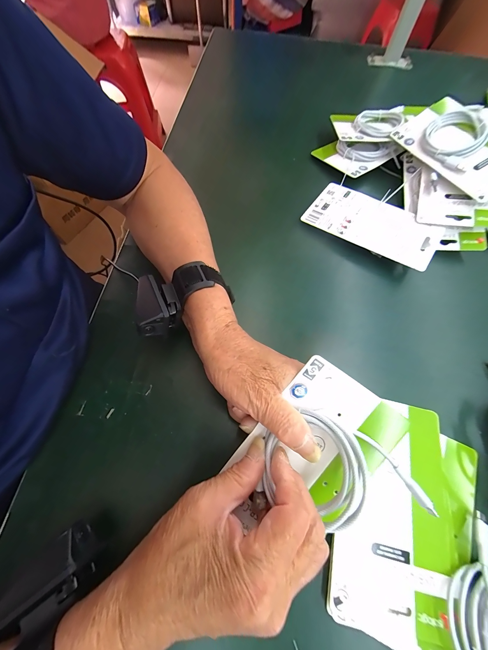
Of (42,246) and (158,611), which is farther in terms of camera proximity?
(42,246)

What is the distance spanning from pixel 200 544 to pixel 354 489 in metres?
0.111

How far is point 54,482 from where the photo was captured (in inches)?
9.41

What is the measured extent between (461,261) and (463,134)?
17.2cm

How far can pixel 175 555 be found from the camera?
15.0cm

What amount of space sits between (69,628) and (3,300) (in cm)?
20.5

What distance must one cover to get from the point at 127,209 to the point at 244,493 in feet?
1.049

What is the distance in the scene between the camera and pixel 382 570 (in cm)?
21.0

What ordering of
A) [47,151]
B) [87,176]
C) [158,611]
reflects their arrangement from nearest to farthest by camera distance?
[158,611]
[47,151]
[87,176]

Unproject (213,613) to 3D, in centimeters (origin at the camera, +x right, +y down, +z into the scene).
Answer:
(-1.6, 15.5, 13.4)

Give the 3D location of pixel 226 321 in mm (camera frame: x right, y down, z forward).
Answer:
(-16, -4, 228)

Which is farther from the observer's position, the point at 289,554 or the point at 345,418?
the point at 345,418

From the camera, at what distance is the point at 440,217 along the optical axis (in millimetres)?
338

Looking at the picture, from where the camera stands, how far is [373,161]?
1.349 ft

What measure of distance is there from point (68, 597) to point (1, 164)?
0.959 feet

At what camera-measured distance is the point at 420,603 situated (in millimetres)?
200

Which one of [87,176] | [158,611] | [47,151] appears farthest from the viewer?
[87,176]

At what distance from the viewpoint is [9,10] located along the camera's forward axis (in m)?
0.157

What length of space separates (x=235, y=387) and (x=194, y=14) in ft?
9.458

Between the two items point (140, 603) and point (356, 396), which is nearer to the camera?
point (140, 603)

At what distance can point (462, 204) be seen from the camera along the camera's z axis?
33.3 centimetres

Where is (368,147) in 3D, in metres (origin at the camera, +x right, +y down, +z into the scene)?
(0.204, -0.292, 0.410)

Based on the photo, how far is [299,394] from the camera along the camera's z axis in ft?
0.676
